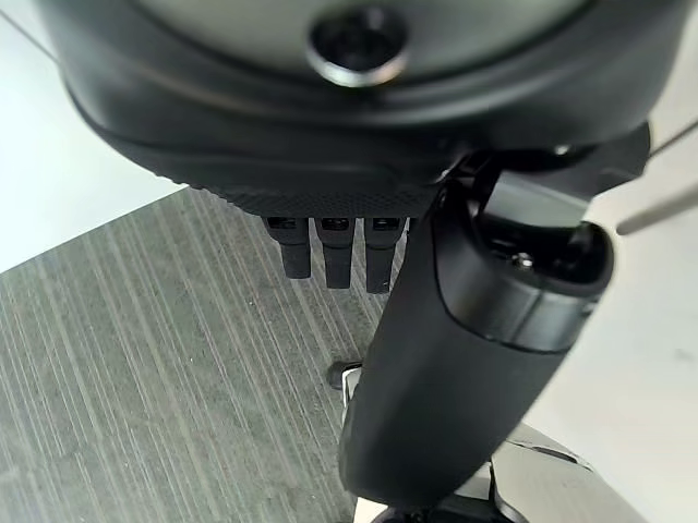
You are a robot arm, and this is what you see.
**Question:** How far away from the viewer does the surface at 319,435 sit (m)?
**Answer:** It's 0.664 m away.

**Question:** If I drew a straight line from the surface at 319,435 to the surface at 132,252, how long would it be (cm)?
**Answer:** Around 55.1 cm.

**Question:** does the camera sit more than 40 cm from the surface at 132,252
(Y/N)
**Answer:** Y

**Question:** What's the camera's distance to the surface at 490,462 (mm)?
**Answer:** 116 mm from the camera.

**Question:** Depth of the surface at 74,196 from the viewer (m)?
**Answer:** It's roughly 0.600 m from the lens.

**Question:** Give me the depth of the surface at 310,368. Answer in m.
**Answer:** Estimated at 0.679 m.

